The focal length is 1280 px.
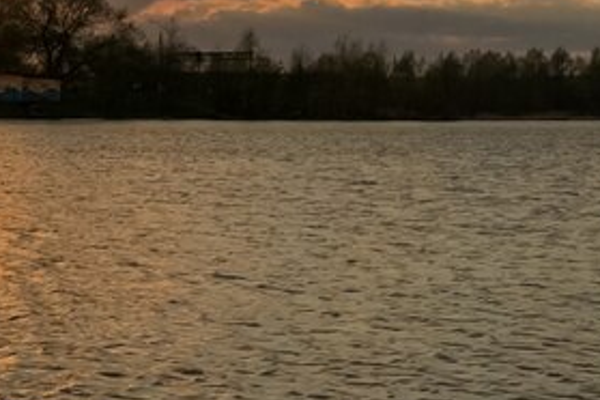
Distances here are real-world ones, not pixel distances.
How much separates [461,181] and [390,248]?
3075cm

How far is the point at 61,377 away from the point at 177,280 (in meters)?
9.11

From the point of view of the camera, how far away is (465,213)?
41.4m

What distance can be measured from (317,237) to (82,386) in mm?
18332

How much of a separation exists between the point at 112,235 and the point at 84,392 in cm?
1866

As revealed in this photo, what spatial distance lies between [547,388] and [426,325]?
447 centimetres

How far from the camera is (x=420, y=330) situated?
19.1 meters

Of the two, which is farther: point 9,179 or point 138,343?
point 9,179

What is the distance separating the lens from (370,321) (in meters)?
19.9

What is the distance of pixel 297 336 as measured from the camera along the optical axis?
18368 mm

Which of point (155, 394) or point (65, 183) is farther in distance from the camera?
point (65, 183)

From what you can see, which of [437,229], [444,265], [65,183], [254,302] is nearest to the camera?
[254,302]

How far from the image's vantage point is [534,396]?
48.2 ft

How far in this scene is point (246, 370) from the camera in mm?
15856

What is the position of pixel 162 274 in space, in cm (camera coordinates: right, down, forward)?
(-273, 147, 2531)

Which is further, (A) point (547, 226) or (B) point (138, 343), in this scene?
(A) point (547, 226)

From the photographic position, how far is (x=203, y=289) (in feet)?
76.1

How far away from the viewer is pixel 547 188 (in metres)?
55.4

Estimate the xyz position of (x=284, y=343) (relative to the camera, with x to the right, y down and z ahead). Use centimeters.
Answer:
(-21, 199, 1782)

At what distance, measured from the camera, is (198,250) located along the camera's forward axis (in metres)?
29.6

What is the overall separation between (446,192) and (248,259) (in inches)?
1012

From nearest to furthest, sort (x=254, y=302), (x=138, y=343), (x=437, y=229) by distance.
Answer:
1. (x=138, y=343)
2. (x=254, y=302)
3. (x=437, y=229)

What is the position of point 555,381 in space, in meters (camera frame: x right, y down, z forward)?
(3.06, 2.18, 15.55)
